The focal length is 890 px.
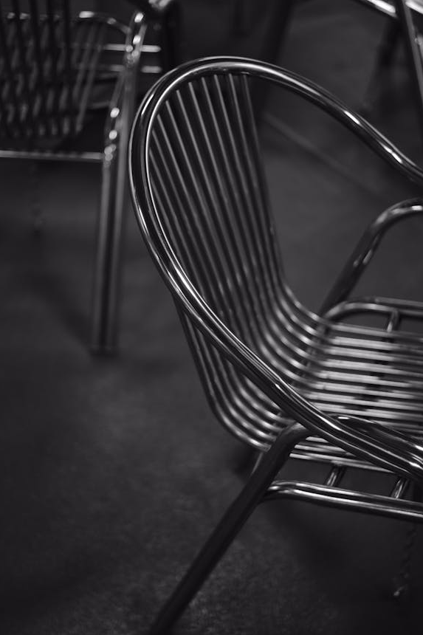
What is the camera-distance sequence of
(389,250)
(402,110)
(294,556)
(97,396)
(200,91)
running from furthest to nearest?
(402,110) → (389,250) → (97,396) → (294,556) → (200,91)

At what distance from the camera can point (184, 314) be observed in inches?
46.7

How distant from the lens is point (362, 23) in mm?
3373

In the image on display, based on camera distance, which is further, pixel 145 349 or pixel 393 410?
pixel 145 349

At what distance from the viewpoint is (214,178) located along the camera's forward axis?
141cm

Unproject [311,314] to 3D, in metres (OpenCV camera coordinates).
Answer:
(0.18, 0.00, 1.60)

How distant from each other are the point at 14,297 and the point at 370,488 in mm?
1022

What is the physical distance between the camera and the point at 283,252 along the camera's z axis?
2.42 meters

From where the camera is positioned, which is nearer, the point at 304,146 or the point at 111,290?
the point at 111,290

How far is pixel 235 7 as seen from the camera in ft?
10.8

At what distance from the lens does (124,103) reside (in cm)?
216

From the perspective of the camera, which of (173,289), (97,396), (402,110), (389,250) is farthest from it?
(402,110)

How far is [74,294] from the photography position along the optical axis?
2.28 metres

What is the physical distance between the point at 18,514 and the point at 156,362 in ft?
1.69

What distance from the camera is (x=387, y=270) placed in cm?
236

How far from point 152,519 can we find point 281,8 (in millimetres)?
1505

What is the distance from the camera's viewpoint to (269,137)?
2817mm

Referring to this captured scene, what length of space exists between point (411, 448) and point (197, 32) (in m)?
2.58

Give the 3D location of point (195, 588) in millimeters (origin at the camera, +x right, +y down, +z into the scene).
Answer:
(-26, 440, 1434)

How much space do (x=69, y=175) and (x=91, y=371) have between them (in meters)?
0.83

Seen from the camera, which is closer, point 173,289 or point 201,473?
point 173,289

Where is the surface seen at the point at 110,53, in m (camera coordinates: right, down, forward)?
(-0.35, -0.91, 3.07)

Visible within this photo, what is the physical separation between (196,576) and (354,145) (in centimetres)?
175
